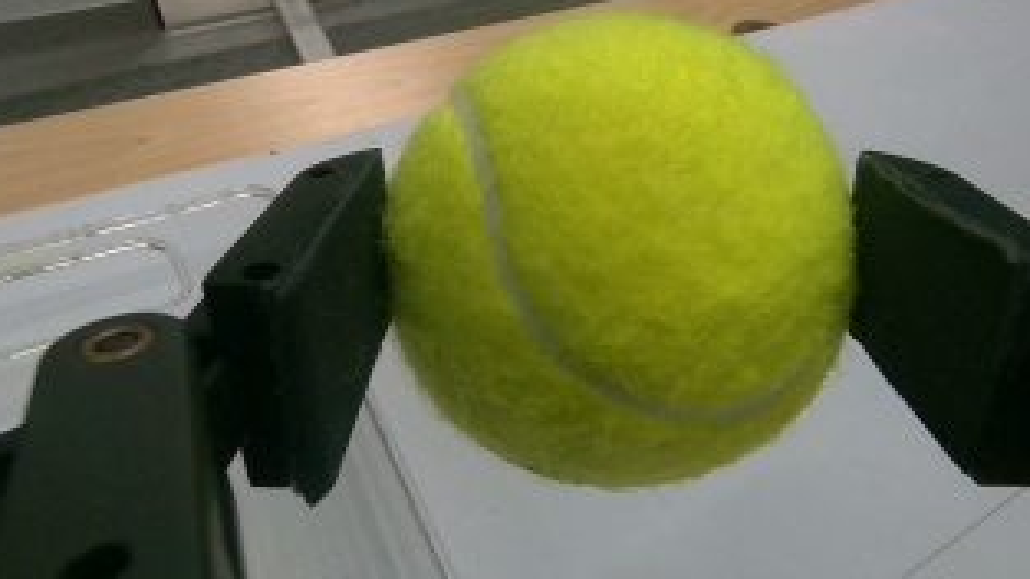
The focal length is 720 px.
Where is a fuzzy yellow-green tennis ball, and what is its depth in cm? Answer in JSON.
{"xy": [617, 251], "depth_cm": 8.8}
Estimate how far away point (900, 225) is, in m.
0.10
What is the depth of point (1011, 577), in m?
0.24
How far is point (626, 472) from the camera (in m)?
0.10
